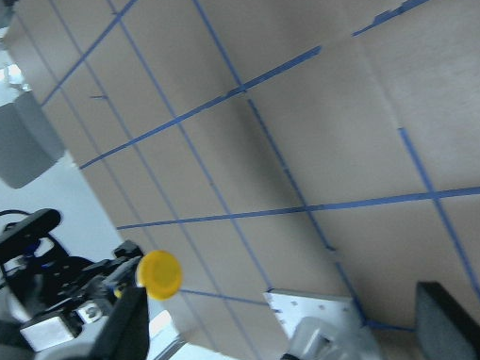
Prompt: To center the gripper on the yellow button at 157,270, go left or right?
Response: left

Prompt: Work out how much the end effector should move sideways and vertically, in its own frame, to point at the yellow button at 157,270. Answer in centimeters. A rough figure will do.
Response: left 10 centimetres, then down 10 centimetres

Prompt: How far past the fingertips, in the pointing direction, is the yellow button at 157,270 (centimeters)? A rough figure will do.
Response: 24 centimetres

